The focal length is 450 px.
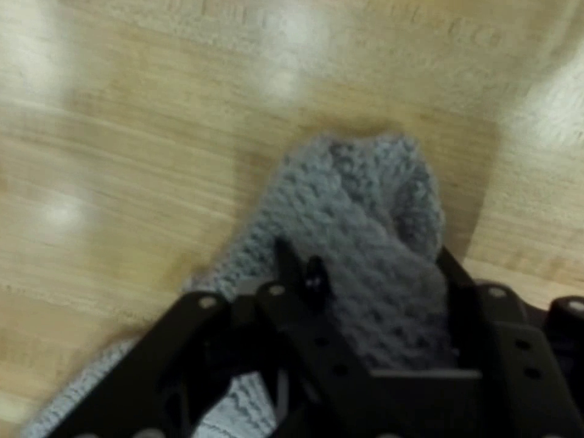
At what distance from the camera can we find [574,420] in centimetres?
7.4

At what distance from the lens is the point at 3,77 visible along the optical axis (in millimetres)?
150

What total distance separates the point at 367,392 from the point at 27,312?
190 millimetres

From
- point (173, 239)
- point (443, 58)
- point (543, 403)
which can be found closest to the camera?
point (543, 403)

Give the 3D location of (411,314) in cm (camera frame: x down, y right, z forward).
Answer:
(2.9, 3.6, 13.7)

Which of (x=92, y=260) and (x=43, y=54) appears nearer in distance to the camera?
(x=43, y=54)

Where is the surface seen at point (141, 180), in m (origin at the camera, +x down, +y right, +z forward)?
(-0.014, -0.056, 0.164)

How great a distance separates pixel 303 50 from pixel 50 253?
0.136 meters

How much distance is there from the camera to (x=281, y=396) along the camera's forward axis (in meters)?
0.106

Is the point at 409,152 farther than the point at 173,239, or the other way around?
the point at 173,239

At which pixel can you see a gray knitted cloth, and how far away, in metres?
(340, 206), 0.142 metres

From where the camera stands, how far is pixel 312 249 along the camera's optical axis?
14.6 cm

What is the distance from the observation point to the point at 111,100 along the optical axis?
15.0cm

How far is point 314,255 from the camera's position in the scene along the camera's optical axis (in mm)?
146

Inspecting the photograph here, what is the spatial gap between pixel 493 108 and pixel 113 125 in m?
0.125

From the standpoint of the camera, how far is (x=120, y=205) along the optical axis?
171 mm

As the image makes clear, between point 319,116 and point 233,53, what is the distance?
0.109ft

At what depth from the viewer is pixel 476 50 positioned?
0.130 meters
